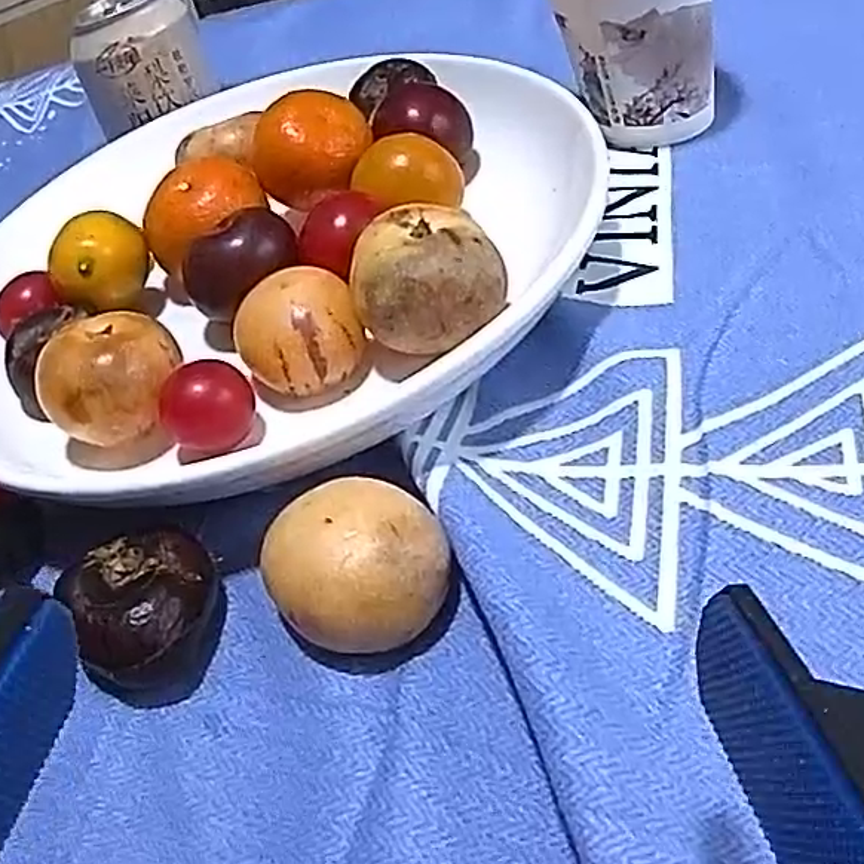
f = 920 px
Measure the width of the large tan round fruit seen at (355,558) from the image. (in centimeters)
Roughly 4.2 centimeters
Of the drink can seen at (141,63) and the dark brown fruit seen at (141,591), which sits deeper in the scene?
The drink can
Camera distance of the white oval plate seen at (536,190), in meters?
Roughly 0.315 meters
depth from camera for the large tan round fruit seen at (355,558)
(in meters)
Roughly 0.193 meters
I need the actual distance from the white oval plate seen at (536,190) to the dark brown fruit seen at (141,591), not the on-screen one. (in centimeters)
Roughly 19.2 centimeters
